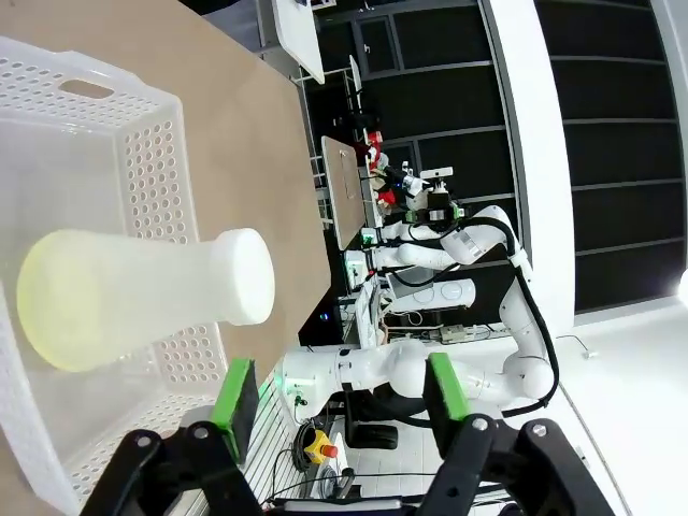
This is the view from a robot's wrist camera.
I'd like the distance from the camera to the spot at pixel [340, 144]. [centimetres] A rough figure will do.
The depth of the spot at pixel [340, 144] is 228 centimetres.

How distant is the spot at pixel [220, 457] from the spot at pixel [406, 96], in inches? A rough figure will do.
The straight-line distance between the spot at pixel [406, 96] and the spot at pixel [220, 457] is 190 inches.

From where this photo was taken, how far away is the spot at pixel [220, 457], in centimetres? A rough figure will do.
The z-distance from the camera to the spot at pixel [220, 457] is 9 centimetres.

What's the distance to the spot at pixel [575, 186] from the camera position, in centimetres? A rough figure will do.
Relative to the camera, the spot at pixel [575, 186] sits at a depth of 413 centimetres.

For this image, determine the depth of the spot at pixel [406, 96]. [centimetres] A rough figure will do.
The spot at pixel [406, 96] lies at roughly 437 centimetres from the camera.

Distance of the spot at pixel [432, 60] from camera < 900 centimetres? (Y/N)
Y

